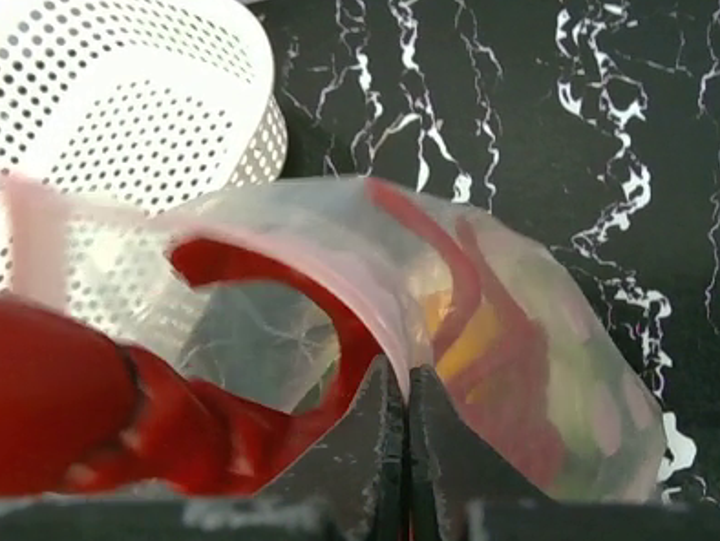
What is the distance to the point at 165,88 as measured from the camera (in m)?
0.546

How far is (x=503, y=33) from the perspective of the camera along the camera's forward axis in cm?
47.9

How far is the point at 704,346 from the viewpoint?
380 mm

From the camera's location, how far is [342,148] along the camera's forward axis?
0.491 metres

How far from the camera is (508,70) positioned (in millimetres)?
469

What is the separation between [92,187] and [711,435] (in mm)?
446

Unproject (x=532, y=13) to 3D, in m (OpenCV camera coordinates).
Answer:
(0.116, -0.173, 0.477)

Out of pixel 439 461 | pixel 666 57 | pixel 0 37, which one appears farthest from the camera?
pixel 0 37

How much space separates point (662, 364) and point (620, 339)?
0.027 m

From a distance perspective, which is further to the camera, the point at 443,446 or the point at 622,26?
the point at 622,26

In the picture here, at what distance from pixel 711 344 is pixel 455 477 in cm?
34.6

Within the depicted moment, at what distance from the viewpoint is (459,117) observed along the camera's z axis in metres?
0.470

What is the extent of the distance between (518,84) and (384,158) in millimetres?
99

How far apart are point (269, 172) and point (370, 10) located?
0.148 meters

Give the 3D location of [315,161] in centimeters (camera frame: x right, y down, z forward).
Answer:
(-3.0, -7.4, 49.4)

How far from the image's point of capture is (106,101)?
0.561 metres

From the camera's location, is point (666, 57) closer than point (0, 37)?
Yes

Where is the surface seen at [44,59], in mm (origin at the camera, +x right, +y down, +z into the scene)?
(-228, -153, 540)

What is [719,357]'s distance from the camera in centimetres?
37.6

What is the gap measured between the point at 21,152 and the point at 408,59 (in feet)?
0.974

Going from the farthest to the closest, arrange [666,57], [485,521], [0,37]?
1. [0,37]
2. [666,57]
3. [485,521]

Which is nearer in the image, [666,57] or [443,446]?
[443,446]

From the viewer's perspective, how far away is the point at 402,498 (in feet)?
0.288
